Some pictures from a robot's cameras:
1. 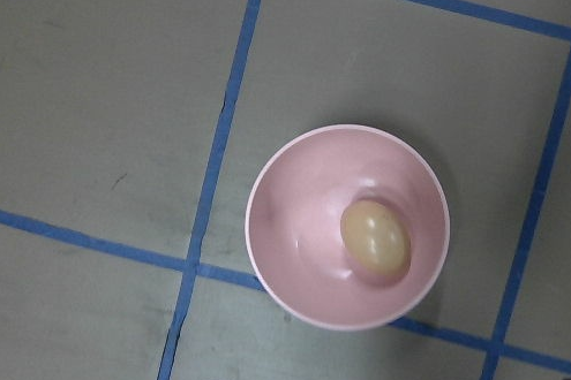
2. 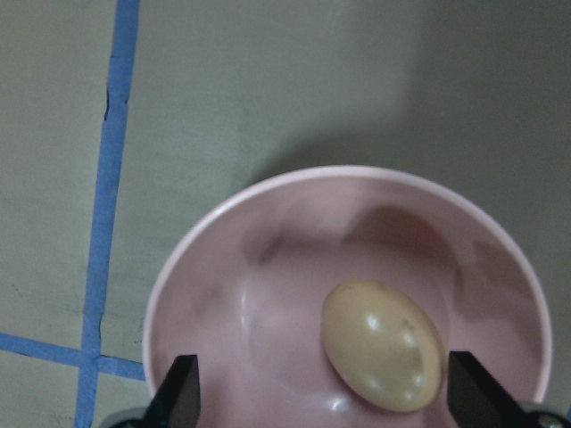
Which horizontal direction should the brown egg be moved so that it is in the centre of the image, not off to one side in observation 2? Left.
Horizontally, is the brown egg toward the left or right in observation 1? Right.
